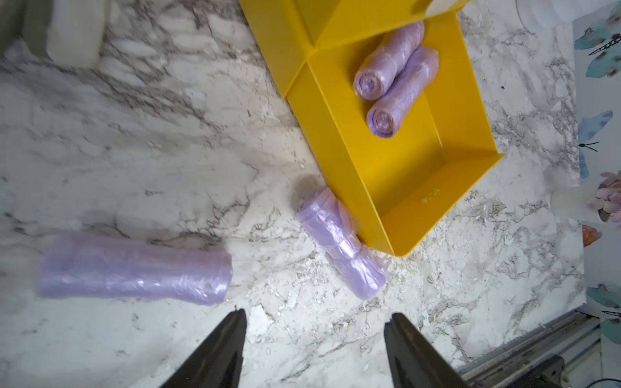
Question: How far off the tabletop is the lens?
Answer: It's 19.9cm up.

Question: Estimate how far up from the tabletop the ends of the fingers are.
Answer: The drop is 11.1cm.

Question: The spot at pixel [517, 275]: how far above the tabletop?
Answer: It's 0.0cm up.

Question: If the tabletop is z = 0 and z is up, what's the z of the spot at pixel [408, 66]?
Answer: Its height is 3.4cm.

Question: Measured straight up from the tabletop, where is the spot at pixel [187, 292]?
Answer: It's 3.1cm up.

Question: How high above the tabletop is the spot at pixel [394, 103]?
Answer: It's 4.0cm up.

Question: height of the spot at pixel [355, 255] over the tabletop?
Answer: Its height is 3.3cm.

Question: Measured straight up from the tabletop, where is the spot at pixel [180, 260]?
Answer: It's 2.8cm up.

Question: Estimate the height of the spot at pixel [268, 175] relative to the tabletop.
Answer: Its height is 0.0cm.

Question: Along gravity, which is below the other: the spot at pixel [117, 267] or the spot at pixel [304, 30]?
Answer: It's the spot at pixel [117, 267].

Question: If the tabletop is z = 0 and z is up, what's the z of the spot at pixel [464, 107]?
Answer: Its height is 4.4cm.

